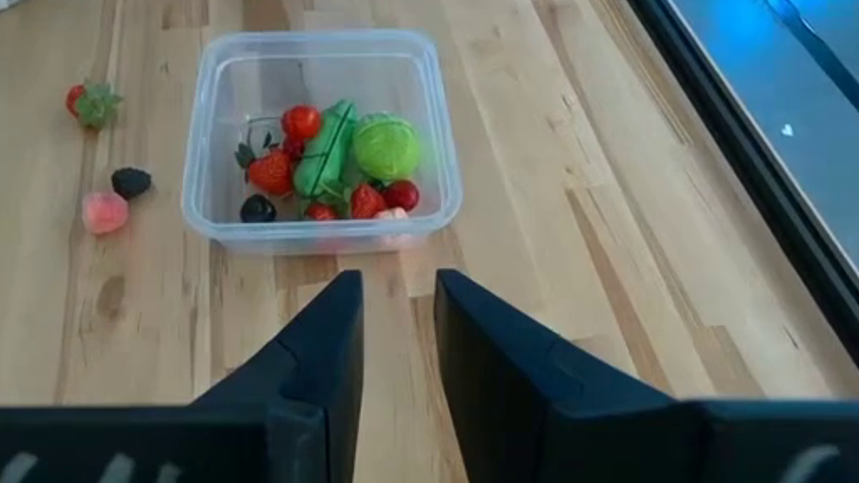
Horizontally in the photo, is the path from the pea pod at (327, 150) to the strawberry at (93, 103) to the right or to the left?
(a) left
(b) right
a
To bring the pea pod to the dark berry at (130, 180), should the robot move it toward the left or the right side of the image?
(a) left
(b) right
a
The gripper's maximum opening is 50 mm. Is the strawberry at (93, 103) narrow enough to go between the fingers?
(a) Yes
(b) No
a
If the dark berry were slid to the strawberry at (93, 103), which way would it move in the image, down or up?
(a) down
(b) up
b
